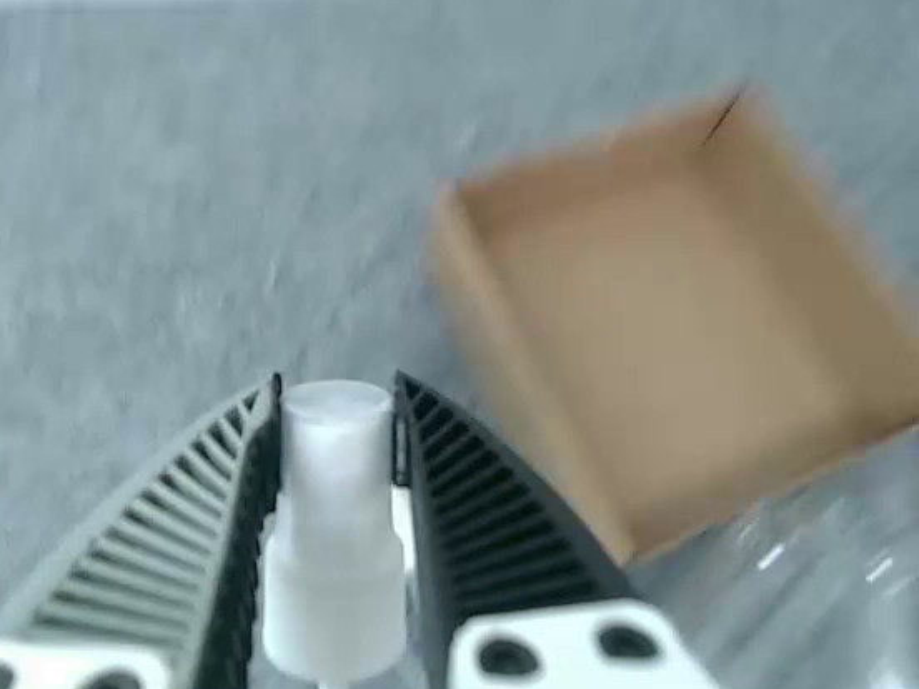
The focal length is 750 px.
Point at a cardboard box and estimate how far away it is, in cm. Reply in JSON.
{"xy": [680, 337], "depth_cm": 38.9}
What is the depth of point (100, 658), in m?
0.07
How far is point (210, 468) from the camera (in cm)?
10.9
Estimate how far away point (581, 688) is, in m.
0.07
